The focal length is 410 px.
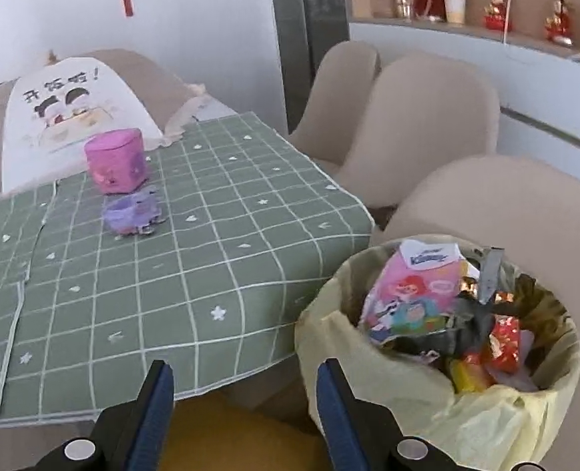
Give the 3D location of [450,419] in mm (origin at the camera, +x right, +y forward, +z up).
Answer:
(94, 205, -102)

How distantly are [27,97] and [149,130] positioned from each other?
0.955 ft

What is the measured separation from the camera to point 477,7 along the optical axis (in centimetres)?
121.6

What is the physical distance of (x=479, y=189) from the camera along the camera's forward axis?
388 millimetres

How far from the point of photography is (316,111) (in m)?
1.487

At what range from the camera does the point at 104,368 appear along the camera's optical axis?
32.1 cm

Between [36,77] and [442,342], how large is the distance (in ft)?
3.100

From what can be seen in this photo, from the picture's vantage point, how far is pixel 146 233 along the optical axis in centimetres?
50.6

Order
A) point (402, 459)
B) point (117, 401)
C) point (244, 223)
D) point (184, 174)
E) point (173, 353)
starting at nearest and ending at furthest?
point (402, 459)
point (117, 401)
point (173, 353)
point (244, 223)
point (184, 174)

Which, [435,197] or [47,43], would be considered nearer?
[435,197]

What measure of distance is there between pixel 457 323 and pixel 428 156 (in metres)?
0.843

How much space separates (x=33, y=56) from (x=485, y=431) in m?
2.523

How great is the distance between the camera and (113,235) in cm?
51.8

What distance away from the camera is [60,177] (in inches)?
29.06

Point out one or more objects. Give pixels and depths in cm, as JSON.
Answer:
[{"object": "pack", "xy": [410, 288], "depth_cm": 31.3}]

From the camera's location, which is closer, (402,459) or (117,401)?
(402,459)

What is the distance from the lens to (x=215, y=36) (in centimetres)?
220.4

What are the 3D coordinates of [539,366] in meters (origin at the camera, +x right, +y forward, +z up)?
(0.218, 0.296, -0.106)
